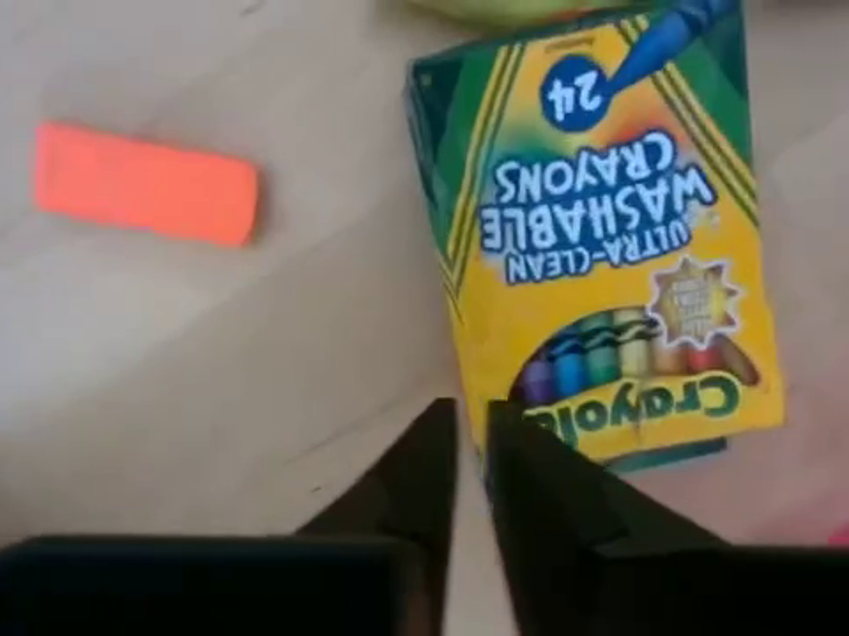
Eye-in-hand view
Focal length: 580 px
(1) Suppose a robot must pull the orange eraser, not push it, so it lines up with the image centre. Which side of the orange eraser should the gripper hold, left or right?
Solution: right
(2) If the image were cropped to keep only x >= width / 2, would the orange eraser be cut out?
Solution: yes
